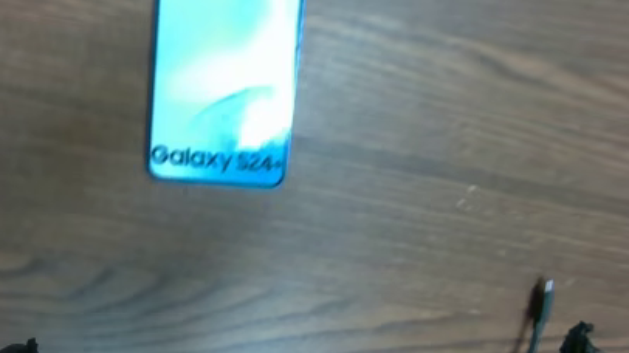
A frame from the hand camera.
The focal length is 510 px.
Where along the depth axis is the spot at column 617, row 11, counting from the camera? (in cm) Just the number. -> 31.3
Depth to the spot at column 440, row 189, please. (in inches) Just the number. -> 12.1
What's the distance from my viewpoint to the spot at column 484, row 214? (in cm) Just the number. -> 31.5
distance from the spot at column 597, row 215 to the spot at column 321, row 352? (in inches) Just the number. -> 7.8
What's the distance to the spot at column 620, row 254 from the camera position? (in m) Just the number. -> 0.340
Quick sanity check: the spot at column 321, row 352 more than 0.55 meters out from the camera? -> no
